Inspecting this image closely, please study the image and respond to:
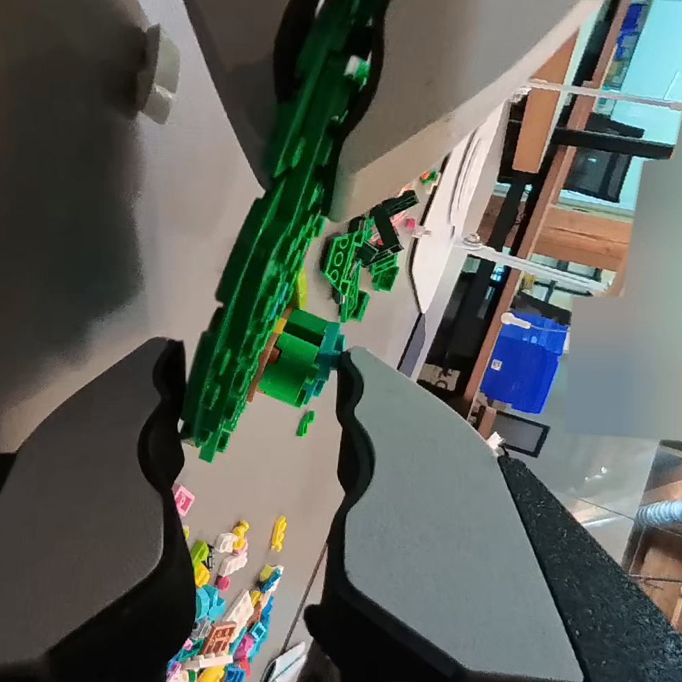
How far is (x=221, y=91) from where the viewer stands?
0.105 m

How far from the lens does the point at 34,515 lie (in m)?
0.072

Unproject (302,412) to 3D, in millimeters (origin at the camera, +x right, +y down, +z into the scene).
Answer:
(-25, 41, 307)

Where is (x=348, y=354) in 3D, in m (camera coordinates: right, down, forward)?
(0.000, 0.004, 0.122)

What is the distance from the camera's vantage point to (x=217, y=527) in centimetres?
23.9

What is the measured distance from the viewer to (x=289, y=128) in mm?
89

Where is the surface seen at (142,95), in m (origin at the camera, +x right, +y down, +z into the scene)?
(-0.042, -0.050, 0.115)

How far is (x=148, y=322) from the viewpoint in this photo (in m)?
0.146

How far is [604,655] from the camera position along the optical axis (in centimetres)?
6.6

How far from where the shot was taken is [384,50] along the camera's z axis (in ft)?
0.290

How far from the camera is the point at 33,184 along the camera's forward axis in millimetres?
99

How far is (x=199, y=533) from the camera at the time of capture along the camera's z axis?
0.220m
